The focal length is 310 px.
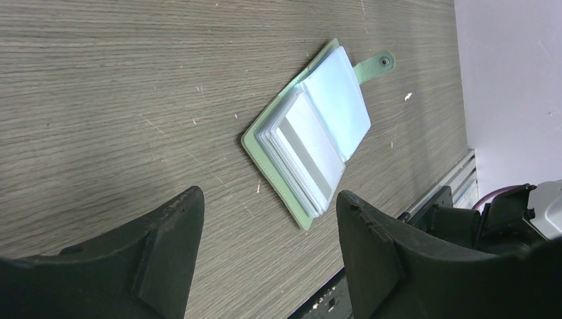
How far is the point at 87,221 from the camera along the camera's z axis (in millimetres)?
154

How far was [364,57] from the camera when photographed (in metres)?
0.355

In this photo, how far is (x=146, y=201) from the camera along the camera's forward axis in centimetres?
17.6

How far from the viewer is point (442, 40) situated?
21.84 inches

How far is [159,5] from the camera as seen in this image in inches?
7.19

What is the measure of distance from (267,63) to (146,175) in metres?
0.130

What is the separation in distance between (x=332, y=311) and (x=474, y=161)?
1.839 ft

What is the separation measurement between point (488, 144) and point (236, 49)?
647 mm

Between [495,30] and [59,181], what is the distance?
731mm

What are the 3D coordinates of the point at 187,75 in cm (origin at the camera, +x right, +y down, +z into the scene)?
(-6.0, -5.4, 19.6)

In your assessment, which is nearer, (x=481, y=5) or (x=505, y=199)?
(x=505, y=199)

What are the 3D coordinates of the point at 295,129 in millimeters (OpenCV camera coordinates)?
(12, -24, 247)

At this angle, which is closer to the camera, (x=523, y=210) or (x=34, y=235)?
(x=34, y=235)

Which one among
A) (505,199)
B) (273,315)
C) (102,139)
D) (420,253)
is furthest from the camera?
(505,199)

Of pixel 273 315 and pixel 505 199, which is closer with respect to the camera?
pixel 273 315

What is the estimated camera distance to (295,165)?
0.244 metres

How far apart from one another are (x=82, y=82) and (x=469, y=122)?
2.379 ft

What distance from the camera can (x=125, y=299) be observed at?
70mm

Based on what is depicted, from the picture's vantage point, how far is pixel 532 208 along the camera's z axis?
36.3 cm

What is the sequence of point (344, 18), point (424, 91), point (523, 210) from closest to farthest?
point (344, 18) < point (523, 210) < point (424, 91)

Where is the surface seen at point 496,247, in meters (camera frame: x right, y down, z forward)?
(0.264, 0.107, 0.377)

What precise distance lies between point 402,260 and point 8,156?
0.536 feet

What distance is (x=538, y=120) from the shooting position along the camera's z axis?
593 mm
